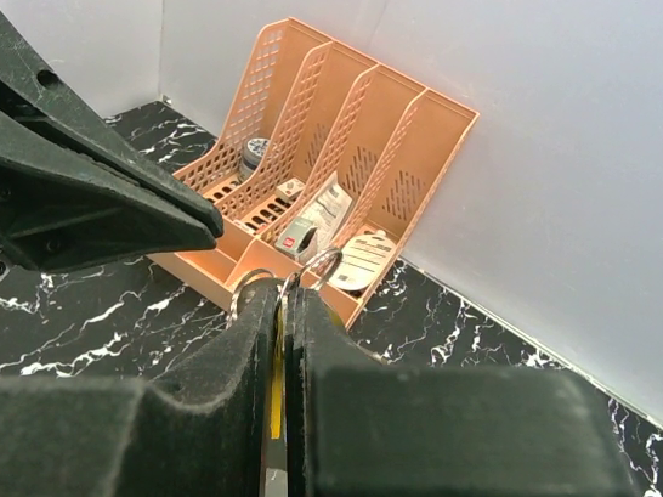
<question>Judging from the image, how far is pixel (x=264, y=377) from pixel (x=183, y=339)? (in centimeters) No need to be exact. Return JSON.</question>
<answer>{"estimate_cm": 53}</answer>
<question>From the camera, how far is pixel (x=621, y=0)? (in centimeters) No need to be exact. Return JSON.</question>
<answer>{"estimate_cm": 55}</answer>
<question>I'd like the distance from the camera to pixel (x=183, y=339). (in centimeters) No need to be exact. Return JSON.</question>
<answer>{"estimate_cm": 59}</answer>
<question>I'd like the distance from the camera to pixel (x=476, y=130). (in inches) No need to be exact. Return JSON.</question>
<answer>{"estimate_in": 28}</answer>
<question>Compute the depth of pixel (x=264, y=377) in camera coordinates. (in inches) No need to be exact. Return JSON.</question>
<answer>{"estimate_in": 4}</answer>
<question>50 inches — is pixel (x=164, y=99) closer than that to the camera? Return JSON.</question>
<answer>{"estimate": true}</answer>
